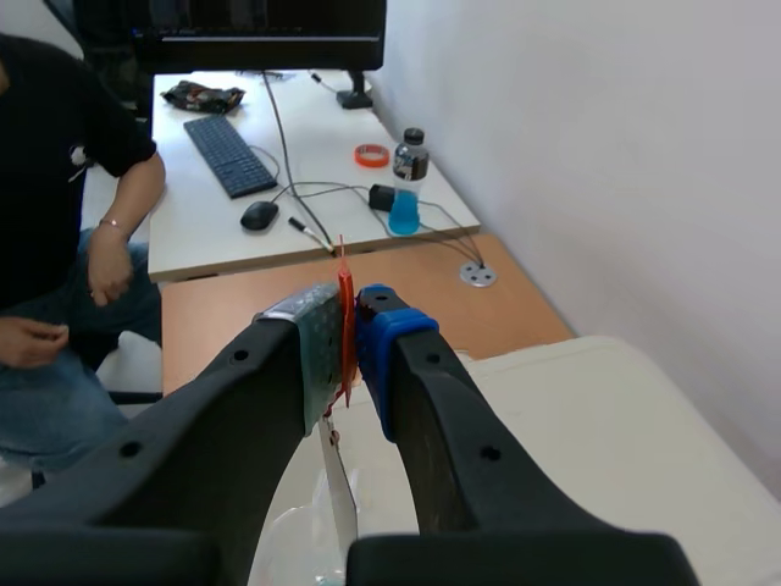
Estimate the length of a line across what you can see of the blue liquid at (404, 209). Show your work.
Real span: about 9.5 cm
Edge pixels: (404, 191), (404, 235)
Span in pixels = 235 - 191 = 44 px
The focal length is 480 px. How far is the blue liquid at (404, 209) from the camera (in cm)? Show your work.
Distance = focal length * real span / span in pixels = 480 * 9.5 / 44 = 103.6 cm
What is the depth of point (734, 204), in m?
0.570
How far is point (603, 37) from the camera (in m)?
0.708
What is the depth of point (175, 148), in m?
1.233
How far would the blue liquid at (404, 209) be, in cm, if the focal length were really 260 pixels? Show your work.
Distance = focal length * real span / span in pixels = 260 * 9.5 / 44 = 56.1 cm
